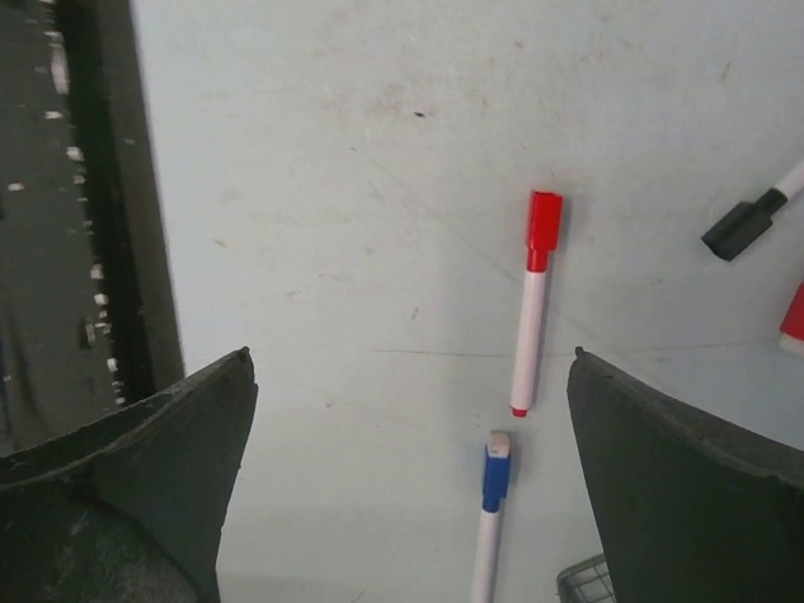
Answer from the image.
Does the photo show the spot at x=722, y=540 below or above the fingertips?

below

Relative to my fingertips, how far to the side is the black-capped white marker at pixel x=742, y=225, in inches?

5.4 in to the right

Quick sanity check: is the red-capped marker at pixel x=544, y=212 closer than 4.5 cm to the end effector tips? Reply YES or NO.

NO

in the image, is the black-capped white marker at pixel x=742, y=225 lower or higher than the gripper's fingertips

higher

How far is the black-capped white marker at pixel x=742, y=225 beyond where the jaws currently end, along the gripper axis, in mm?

approx. 85 mm

